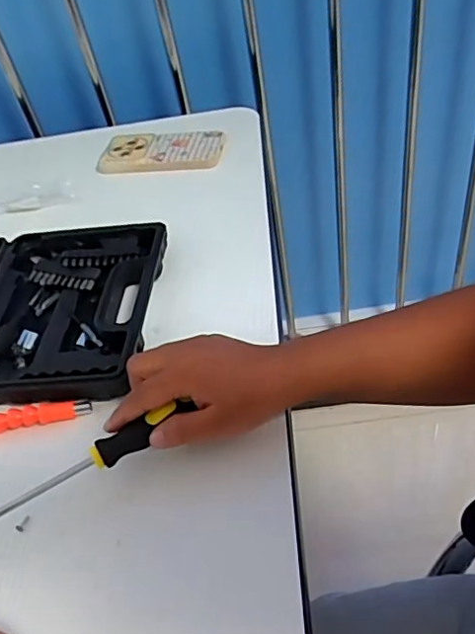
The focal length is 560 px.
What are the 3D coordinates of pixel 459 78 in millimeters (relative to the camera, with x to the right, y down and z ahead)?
(426, -453, 1084)

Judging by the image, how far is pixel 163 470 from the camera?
0.413 meters

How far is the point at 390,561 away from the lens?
3.943ft

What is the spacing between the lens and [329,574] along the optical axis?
1.194 metres

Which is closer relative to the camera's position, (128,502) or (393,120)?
(128,502)

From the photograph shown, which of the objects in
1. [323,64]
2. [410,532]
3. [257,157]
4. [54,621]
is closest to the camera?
[54,621]

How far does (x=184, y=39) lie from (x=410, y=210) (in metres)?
0.619

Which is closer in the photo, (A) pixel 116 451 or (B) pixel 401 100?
(A) pixel 116 451

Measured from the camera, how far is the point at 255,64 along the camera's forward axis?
1.049 meters

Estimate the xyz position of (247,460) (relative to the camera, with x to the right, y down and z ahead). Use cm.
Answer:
(0.8, 10.6, 40.8)

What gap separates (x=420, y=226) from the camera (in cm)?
131.1

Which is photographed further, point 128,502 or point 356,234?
point 356,234

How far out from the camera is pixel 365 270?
1350mm

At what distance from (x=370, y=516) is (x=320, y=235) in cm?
65.4

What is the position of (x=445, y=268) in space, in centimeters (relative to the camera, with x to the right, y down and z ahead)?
(51.1, -11.7, 136.0)

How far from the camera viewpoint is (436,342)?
0.404 metres

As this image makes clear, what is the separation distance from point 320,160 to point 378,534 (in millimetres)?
832

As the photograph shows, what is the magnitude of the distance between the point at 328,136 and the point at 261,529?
0.984 meters

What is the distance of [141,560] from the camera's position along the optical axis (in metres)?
0.374

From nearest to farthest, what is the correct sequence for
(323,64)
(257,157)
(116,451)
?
(116,451) → (257,157) → (323,64)

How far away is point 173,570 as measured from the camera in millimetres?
369

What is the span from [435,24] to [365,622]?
0.972 m

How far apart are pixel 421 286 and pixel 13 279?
1048 millimetres
